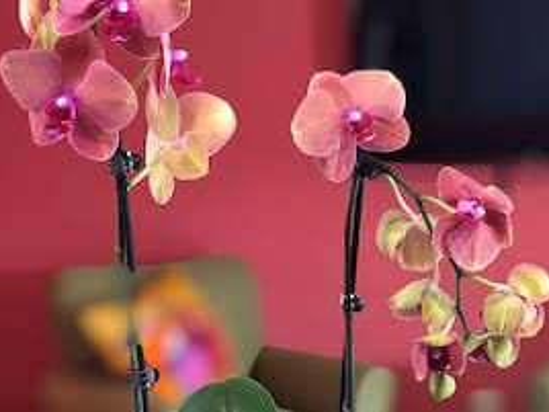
Q: Could you tell me the width of the orchid petal near (107, 97)?
(A) 0.09 m (B) 0.04 m
A: (B) 0.04 m
Q: Please work out how wide the pink orchid flower near (70, 95) is.
(A) 0.08 m (B) 0.16 m
A: (A) 0.08 m
